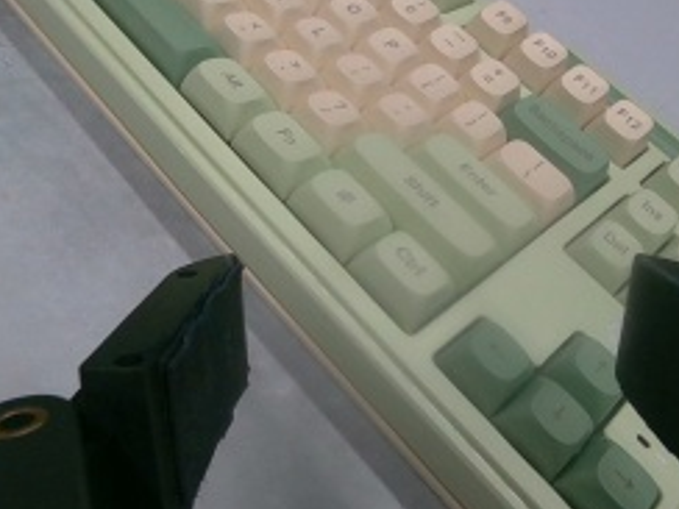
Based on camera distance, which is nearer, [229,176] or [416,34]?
[229,176]

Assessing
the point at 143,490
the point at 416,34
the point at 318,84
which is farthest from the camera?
the point at 416,34

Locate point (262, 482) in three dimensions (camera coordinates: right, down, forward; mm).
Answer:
(-17, 51, 134)

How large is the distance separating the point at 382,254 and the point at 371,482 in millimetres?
54

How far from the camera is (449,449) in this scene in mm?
130

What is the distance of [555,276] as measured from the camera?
0.526 feet

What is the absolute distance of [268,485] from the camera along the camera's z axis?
0.438ft

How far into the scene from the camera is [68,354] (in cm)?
14.1

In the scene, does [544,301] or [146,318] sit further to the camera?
[544,301]

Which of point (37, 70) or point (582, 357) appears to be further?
point (37, 70)

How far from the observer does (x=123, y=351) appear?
0.07 meters

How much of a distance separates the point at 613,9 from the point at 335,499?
0.32 m

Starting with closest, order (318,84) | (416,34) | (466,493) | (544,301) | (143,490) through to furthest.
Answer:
(143,490) → (466,493) → (544,301) → (318,84) → (416,34)

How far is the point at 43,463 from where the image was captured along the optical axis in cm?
6.4

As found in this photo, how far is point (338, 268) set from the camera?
0.482 ft

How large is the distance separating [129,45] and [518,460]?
15.0cm

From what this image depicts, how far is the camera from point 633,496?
12.1cm

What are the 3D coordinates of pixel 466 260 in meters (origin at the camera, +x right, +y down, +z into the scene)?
(0.032, 0.001, 0.149)

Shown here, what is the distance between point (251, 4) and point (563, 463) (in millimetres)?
160

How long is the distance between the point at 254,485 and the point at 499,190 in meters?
0.10

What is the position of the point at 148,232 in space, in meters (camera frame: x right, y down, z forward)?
(-0.050, -0.006, 0.166)

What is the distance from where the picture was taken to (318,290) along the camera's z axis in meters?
0.14

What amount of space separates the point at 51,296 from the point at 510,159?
0.416 ft
